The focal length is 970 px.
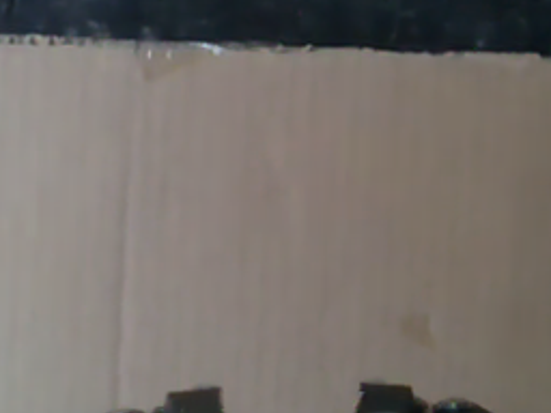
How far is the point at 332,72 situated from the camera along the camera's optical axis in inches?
14.35

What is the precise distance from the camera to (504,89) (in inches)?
14.21

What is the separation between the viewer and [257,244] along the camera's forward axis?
37.1cm

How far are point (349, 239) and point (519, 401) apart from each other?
3.46 inches

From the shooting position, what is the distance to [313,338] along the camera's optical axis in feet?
1.223

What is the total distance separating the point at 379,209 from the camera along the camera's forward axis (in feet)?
1.203

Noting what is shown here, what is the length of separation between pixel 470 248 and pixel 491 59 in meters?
0.072

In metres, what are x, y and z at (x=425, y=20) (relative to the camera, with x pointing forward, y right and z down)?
(0.365, 0.057, -0.071)

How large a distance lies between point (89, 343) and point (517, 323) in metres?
0.162

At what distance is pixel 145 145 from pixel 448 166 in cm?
11.5

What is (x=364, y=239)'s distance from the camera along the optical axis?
368 mm

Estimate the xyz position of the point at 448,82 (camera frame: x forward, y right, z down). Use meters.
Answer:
(0.362, 0.065, -0.047)

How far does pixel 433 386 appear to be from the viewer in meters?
0.371

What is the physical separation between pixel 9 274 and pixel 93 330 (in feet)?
0.126

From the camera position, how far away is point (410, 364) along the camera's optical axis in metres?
0.371

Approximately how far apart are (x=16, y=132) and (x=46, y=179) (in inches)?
0.84

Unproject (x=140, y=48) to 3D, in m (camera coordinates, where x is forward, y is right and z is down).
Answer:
(0.370, -0.051, -0.060)

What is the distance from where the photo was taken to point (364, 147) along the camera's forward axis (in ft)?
1.199
